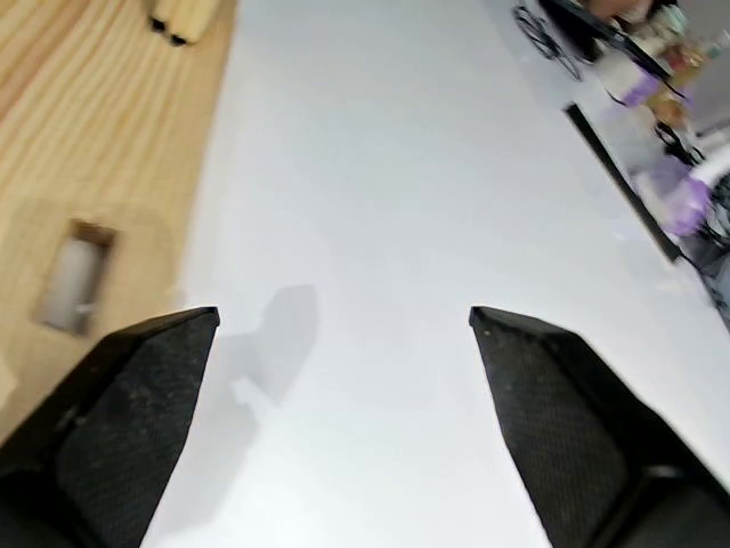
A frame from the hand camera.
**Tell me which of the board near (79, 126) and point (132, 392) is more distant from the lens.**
the board near (79, 126)

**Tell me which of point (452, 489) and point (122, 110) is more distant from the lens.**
point (452, 489)

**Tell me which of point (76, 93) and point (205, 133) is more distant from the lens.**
point (205, 133)

